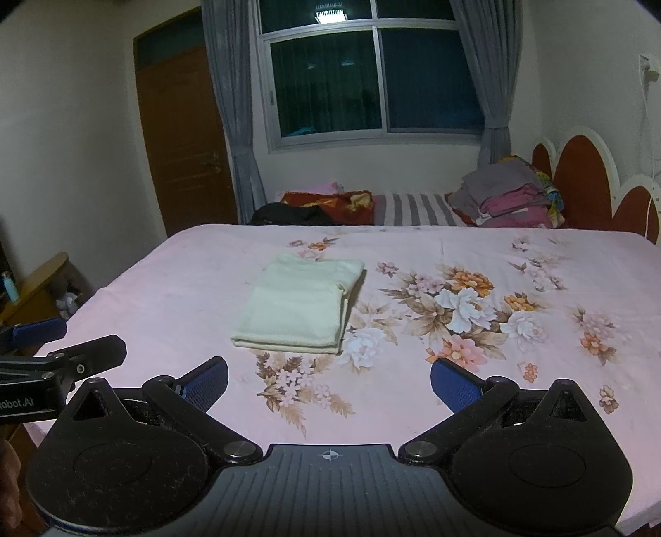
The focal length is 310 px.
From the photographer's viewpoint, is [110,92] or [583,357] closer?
[583,357]

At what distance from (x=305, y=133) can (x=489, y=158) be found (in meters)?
1.386

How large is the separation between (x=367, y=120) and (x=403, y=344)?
2.033 m

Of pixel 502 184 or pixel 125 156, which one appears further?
pixel 125 156

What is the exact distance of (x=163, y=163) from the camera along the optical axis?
2307 mm

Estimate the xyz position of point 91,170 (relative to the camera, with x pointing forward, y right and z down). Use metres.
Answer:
(1.757, -1.894, -0.916)

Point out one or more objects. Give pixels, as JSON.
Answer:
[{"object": "wooden nightstand", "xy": [37, 285]}]

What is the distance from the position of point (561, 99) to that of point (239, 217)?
2540 millimetres

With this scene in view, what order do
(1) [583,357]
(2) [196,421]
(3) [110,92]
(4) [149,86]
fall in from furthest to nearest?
(4) [149,86], (3) [110,92], (1) [583,357], (2) [196,421]

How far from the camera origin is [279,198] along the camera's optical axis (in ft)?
6.950

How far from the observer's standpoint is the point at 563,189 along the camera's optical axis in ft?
4.588

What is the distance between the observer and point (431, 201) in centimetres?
195.5

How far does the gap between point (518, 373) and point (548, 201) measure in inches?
59.06

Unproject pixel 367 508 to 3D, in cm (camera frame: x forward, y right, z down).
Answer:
(4.1, 0.6, 3.7)

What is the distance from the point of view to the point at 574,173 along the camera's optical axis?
125.6cm

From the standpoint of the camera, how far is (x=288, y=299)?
1.807 feet

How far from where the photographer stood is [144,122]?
6.946 feet

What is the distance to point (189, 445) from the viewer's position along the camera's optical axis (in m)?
0.052
